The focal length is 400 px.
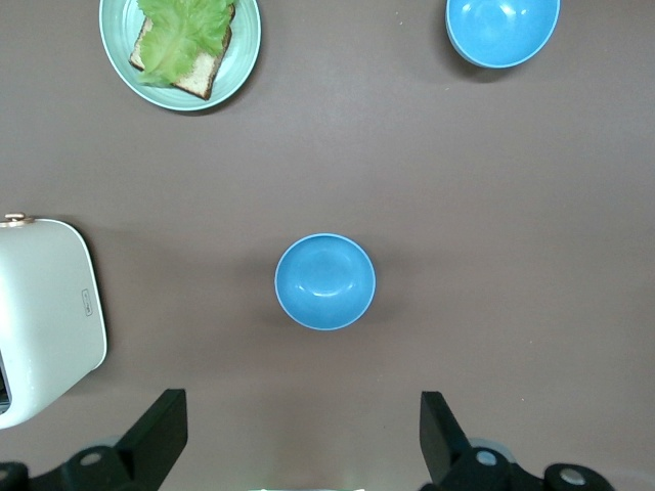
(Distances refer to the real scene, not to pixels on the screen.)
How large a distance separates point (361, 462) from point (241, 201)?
46.8 cm

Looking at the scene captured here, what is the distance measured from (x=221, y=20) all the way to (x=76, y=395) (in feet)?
1.959

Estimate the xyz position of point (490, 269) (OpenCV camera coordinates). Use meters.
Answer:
(0.236, 0.029, 0.583)

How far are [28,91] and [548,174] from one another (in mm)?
717

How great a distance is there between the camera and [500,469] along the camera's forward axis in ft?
0.326

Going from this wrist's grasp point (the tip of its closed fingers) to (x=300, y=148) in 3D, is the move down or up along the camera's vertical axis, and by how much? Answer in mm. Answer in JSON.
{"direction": "up", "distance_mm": 201}

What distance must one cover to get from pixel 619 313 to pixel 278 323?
520 millimetres

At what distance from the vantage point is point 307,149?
0.544 m

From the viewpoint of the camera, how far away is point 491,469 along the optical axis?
9.9 centimetres

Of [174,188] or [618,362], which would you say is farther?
[618,362]

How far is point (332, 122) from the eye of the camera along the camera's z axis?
1.762ft

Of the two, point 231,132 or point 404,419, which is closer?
point 231,132

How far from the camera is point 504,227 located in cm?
57.0

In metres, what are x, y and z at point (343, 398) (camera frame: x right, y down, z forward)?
(0.020, 0.236, 0.628)

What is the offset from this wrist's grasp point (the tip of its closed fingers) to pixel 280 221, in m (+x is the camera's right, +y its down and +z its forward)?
(-0.060, -0.103, 0.401)

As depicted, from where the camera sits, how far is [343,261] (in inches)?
22.41

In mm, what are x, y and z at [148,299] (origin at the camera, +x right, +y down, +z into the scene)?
(-271, 74, 589)

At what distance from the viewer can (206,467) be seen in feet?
2.151

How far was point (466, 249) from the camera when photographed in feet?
1.890

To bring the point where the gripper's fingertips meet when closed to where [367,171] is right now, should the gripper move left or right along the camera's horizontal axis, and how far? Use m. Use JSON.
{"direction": "right", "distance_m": 0.062}

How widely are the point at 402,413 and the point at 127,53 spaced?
0.655 meters

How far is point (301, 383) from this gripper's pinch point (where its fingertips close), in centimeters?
48.2

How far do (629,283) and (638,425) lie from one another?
0.245 meters

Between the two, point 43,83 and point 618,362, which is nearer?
point 43,83

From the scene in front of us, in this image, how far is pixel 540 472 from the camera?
0.659 meters
